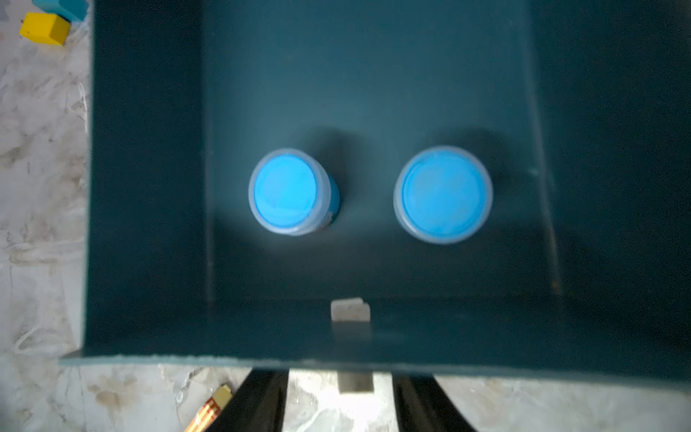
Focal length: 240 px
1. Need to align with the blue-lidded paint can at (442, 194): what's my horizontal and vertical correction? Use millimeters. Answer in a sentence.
Move 35 mm to the right and 56 mm up to align with the blue-lidded paint can at (442, 194).
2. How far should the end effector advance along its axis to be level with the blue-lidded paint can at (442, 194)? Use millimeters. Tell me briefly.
18 mm forward.
